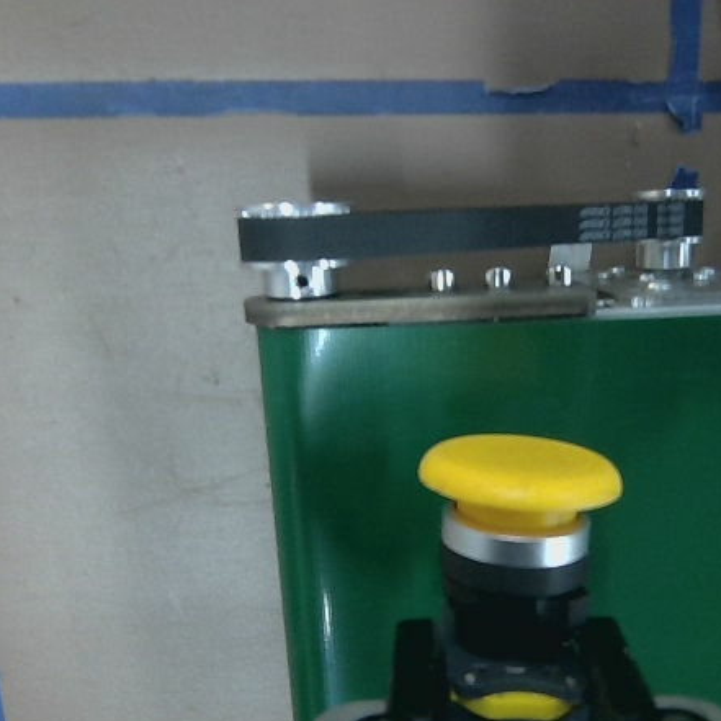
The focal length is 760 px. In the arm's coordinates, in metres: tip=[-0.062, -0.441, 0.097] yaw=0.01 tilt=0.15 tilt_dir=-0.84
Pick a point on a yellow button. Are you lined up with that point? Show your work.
Yellow button: at (520, 473)
Spot straight below the gripper: (504, 665)
Gap right in the image ≈ 0.001 m
Gap up in the image ≈ 0.047 m
Image right, in the arm's axes = (cos(yaw), sin(yaw)) = (cos(0.01), sin(0.01)) = (1.000, 0.010)
Image up, in the arm's axes = (-sin(yaw), cos(yaw)) = (-0.010, 1.000)
Move = gap right · image right + gap up · image up = 0.001 · (1.000, 0.010) + 0.047 · (-0.010, 1.000) = (0.001, 0.047) m
New position = tip + move = (-0.062, -0.441) + (0.001, 0.047) = (-0.061, -0.394) m
Length of the move = √(0.001² + 0.047²) = 0.047 m
Lined up (within 0.02 m)? 0.047 ≥ 0.02, so no
